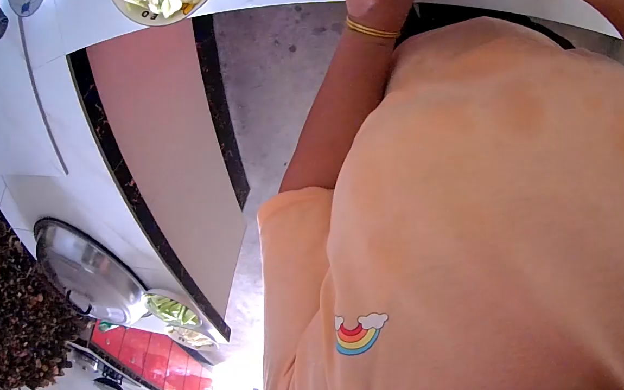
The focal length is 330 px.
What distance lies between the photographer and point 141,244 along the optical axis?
779mm

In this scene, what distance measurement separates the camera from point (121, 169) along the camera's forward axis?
664 millimetres

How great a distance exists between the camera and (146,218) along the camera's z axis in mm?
784

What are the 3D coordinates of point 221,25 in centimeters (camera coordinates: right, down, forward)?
(-38.6, -62.8, 113.4)

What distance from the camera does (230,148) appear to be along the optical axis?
1483 mm

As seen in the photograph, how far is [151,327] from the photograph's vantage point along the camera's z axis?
106.7 centimetres

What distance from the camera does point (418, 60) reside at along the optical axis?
299 mm

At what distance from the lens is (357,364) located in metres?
0.16

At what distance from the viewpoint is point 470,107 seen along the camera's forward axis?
170mm

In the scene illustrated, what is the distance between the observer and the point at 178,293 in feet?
2.96
